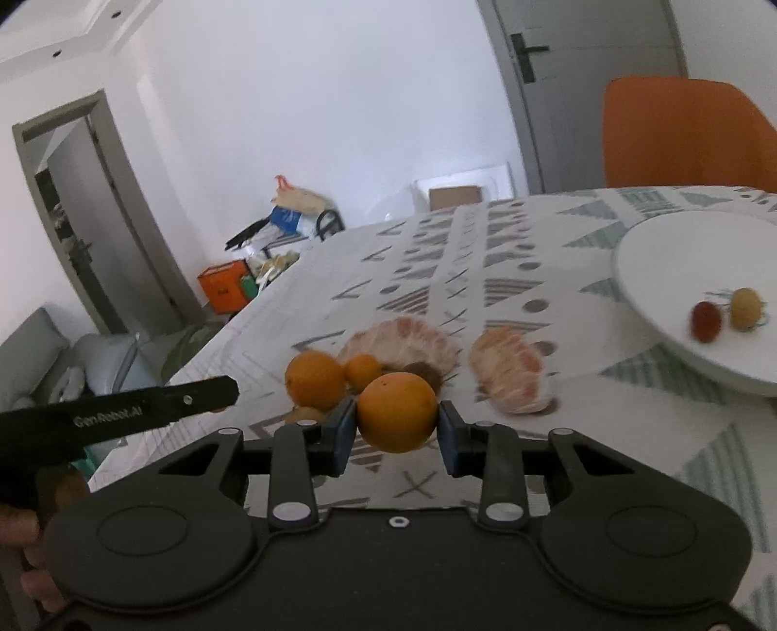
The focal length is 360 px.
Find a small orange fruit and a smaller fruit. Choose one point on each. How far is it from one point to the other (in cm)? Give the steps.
Small orange fruit: pixel (397, 406), depth ≈ 12.2 cm
Smaller fruit: pixel (363, 369), depth ≈ 23.5 cm
Gap across the image ≈ 2.3 cm
Depth gap = 23.5 − 12.2 = 11.3 cm
Straight-line distance = √(gap across the image² + depth gap²) = √(2.3² + 11.3²) = 11.5 cm
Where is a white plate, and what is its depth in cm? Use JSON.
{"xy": [670, 259], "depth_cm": 21.4}
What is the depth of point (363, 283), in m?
0.38
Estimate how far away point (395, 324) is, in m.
0.26
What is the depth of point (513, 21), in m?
1.08
